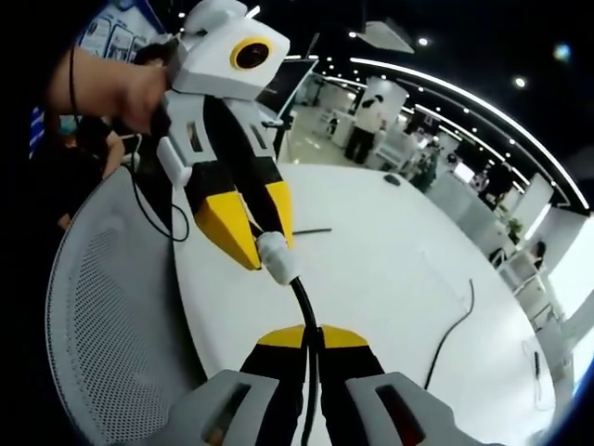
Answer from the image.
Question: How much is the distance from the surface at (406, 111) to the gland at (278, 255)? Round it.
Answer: 624cm

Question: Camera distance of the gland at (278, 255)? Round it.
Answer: 11cm

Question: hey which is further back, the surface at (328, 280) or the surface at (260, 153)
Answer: the surface at (328, 280)

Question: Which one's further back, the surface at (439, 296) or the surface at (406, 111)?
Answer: the surface at (406, 111)

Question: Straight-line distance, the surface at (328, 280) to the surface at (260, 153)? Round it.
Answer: 27cm

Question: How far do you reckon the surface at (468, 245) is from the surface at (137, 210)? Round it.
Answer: 120cm

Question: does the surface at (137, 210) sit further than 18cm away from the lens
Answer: yes

